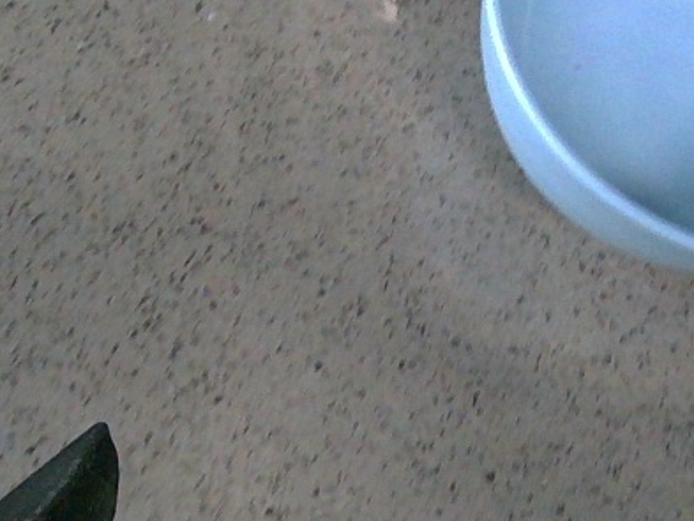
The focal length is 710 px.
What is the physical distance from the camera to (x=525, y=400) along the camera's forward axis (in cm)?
19.6

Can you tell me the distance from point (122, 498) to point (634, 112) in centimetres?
19.2

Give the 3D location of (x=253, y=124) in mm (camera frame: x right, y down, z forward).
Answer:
(-28, -41, 215)

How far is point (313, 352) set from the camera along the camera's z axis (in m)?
0.195

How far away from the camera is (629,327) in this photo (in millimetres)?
206

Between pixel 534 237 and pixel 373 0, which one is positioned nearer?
pixel 534 237

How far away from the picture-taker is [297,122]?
0.711ft

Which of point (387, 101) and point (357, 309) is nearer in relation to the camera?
point (357, 309)

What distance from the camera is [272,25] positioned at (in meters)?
0.227

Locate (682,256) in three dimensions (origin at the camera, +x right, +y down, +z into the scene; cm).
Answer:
(7.6, -0.1, 16.1)

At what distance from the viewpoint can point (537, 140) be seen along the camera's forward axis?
0.528ft

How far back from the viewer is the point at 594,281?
0.687ft

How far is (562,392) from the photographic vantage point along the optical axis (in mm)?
198

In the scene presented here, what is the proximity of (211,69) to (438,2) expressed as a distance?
0.256ft

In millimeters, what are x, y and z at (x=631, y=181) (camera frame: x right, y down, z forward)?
(88, -24, 220)

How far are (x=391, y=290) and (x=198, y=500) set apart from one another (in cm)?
7.8

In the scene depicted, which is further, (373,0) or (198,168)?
(373,0)

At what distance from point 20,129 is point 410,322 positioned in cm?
12.8

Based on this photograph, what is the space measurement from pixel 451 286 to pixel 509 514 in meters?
0.065

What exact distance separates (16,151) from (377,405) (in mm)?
128

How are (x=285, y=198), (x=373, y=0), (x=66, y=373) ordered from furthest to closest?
(x=373, y=0)
(x=285, y=198)
(x=66, y=373)

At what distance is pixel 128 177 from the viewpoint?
0.676 feet

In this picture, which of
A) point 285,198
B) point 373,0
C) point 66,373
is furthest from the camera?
point 373,0
